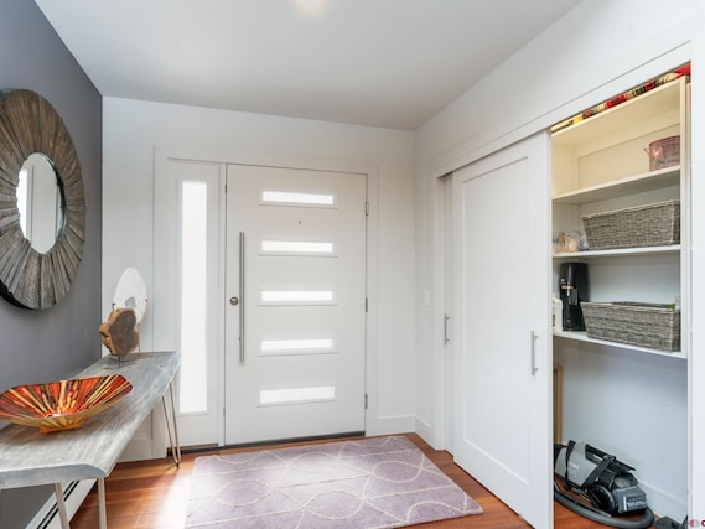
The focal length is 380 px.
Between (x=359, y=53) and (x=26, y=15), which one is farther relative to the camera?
(x=359, y=53)

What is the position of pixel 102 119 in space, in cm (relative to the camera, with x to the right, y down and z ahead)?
(-175, -101, 260)

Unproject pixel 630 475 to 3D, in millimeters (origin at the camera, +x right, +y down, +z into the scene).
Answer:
(1524, 1160, 2158)

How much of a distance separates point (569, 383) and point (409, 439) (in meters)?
1.25

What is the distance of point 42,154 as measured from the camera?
171cm

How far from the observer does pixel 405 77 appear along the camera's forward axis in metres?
2.42

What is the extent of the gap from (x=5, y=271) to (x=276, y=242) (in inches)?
67.7

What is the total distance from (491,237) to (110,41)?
241cm

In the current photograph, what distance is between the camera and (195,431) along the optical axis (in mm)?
2756

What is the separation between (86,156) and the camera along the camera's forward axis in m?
2.32

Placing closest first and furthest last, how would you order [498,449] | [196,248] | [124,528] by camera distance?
[124,528] → [498,449] → [196,248]

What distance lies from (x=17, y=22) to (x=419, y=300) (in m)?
2.89

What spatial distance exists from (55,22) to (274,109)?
4.44 feet

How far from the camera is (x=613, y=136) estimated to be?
2482 millimetres

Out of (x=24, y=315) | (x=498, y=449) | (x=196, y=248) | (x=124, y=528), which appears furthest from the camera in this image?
(x=196, y=248)

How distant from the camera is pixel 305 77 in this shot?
2397mm

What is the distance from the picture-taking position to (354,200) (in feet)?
10.3

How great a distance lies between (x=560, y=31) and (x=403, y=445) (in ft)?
9.08

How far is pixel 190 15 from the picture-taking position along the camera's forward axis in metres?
1.80

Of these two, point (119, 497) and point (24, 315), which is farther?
point (119, 497)

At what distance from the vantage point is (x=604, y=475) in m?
2.14

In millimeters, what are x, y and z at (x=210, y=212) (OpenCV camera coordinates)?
(-1066, -388, 2807)

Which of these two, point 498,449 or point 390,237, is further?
point 390,237
